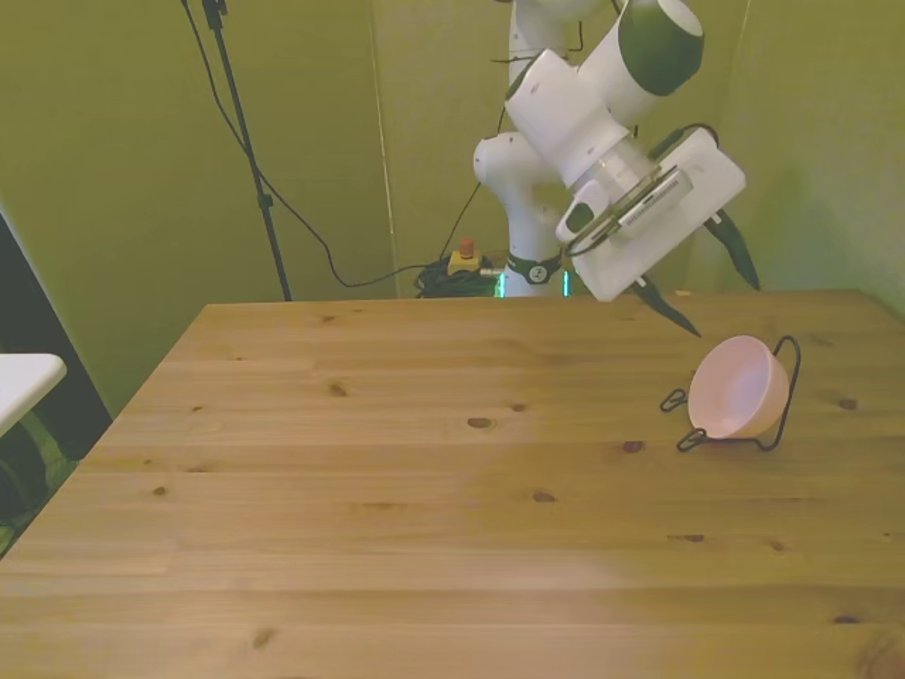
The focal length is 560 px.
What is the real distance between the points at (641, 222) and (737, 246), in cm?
10.4
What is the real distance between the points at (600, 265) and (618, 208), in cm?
6.3
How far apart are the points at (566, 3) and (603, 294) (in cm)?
40.4
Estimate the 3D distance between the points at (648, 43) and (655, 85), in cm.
4.5
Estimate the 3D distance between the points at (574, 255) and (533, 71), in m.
0.194
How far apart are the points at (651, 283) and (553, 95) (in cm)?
22.6
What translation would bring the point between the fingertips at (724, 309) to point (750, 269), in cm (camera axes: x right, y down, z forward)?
1.7, -4.1, -2.2
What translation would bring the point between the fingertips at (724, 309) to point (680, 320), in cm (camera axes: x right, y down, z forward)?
-4.9, 1.3, -0.1
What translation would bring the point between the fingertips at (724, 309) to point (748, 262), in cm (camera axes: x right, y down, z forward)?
1.5, -4.9, -2.3
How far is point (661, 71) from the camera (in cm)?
56.9
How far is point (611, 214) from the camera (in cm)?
60.9
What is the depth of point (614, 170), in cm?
57.3
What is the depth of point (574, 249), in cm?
61.2
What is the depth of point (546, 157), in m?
0.607
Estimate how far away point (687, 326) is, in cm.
62.2
